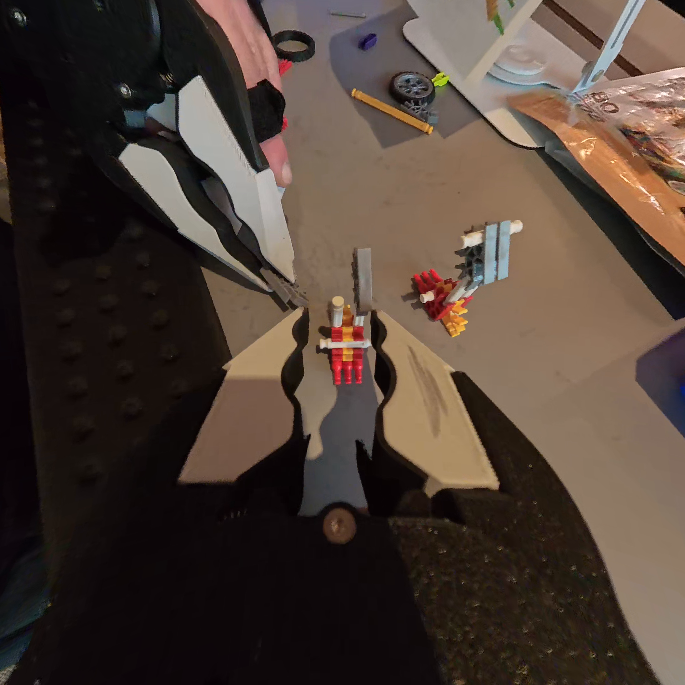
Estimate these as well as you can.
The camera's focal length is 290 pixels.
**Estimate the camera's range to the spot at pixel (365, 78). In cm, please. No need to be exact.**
29 cm

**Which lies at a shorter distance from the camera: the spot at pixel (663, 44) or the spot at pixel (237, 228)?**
the spot at pixel (237, 228)

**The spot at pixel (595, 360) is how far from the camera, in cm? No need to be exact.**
19 cm

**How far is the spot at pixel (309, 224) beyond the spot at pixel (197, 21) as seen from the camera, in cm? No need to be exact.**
11 cm

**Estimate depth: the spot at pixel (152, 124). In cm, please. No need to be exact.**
15 cm

